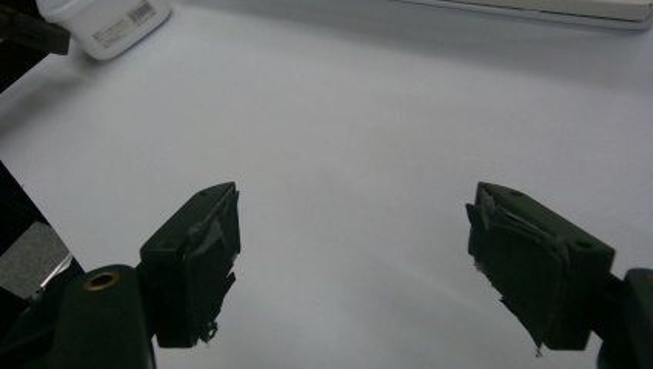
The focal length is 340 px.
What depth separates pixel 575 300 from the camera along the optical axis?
0.066m

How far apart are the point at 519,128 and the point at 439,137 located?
4.2 cm

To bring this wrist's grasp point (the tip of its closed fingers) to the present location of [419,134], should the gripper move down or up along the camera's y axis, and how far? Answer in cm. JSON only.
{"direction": "up", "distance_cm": 3.6}

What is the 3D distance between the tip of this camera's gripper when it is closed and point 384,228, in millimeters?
71

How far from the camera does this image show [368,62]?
242 millimetres

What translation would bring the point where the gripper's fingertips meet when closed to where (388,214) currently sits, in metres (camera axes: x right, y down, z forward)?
(0.025, 0.010, 0.068)

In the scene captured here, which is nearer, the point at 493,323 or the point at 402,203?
the point at 493,323

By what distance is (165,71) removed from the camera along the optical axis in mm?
318

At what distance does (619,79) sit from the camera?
0.177 metres

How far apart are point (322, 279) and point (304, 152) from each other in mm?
84

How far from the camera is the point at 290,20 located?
29.8cm

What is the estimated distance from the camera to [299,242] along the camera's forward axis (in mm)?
189

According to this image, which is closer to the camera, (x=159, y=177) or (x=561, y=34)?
(x=561, y=34)

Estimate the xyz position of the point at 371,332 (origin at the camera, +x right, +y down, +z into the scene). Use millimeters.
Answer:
(21, 69, 155)

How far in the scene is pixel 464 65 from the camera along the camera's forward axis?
21.4cm

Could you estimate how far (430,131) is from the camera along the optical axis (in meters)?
0.198

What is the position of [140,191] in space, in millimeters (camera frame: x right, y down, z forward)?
(-137, 5, 247)

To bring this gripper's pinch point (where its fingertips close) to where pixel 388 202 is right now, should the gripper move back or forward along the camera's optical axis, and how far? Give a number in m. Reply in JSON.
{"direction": "forward", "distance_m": 0.072}

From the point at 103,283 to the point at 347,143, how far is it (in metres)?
0.164

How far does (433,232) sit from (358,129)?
8.3cm

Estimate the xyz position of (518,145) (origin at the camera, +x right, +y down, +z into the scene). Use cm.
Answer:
(10.2, -2.1, 17.7)

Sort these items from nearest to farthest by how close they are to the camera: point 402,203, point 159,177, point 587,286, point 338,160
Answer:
1. point 587,286
2. point 402,203
3. point 338,160
4. point 159,177

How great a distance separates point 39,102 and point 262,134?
296mm

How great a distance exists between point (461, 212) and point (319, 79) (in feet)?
0.469

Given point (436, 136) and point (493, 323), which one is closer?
point (493, 323)

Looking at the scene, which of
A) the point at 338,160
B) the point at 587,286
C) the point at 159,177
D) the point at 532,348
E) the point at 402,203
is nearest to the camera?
the point at 587,286

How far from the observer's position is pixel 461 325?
145 mm
